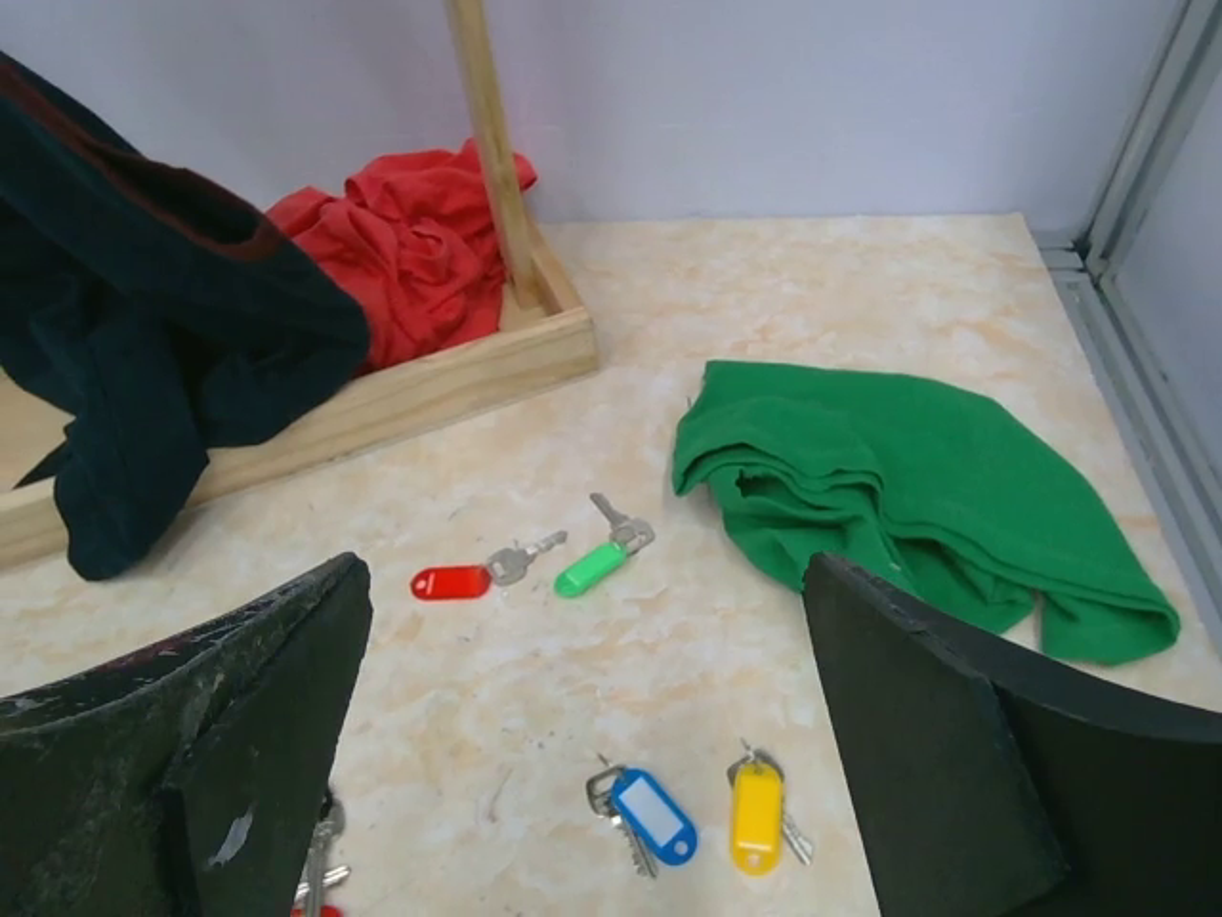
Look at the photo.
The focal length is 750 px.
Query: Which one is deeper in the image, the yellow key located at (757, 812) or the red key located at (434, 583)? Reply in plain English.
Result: In terms of distance to the camera, between the red key located at (434, 583) and the yellow key located at (757, 812) the larger belongs to the red key.
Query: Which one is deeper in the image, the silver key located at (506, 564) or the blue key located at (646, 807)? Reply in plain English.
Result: In terms of distance to the camera, between the blue key located at (646, 807) and the silver key located at (506, 564) the larger belongs to the silver key.
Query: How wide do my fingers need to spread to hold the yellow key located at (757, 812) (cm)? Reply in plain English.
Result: The real-world width of the yellow key located at (757, 812) is close to 2.3 centimeters.
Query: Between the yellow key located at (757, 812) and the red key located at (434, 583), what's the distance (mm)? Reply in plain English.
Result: As the crow flies, the yellow key located at (757, 812) to the red key located at (434, 583) is 220 millimeters.
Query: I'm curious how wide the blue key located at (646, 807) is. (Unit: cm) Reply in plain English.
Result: Width-wise, the blue key located at (646, 807) comes in at 2.2 centimeters.
